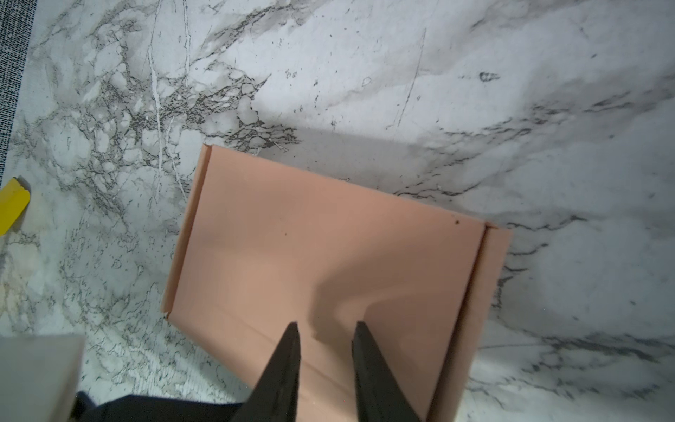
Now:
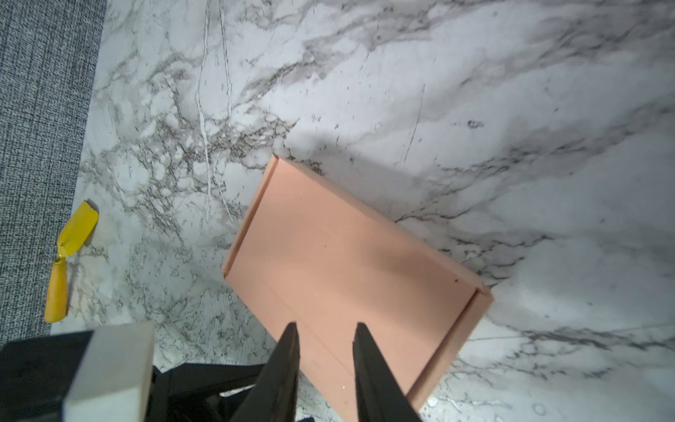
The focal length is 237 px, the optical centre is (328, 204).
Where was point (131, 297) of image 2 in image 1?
[65, 293]
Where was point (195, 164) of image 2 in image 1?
[145, 132]
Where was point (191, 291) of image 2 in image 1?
[135, 286]
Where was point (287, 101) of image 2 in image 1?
[256, 54]
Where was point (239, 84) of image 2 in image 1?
[200, 34]
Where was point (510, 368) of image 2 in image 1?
[526, 383]
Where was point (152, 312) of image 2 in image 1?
[88, 311]
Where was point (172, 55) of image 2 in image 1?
[121, 3]
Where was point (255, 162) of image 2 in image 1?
[216, 129]
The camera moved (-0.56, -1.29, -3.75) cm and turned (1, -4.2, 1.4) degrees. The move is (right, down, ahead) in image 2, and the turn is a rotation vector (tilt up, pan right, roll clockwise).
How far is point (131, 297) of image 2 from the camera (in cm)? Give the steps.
Same point in image 1: (65, 293)
Lens distortion: small
Without the rotation = (65, 293) rotated by (-1, 4.2, -1.4) degrees = (101, 297)
Shift in x = 101 - 131 = -30 px
Pixels from centre = 101 - 328 = -227 px
Depth = (focal length * move right - pixels from centre * move ahead) / shift = (237 * (-0.56) - (-227) * (-3.75)) / (-30) = (-132.72 - 851.25) / (-30) = -983.97 / (-30) = 32.8 cm
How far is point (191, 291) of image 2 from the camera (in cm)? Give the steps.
Same point in image 1: (135, 286)
Lens distortion: small
Without the rotation = (135, 286) rotated by (-1, 4.2, -1.4) degrees = (163, 290)
Shift in x = 163 - 191 = -28 px
Pixels from centre = 163 - 328 = -165 px
Depth = (focal length * move right - pixels from centre * move ahead) / shift = (237 * (-0.56) - (-165) * (-3.75)) / (-28) = (-132.72 - 618.75) / (-28) = -751.47 / (-28) = 26.8 cm
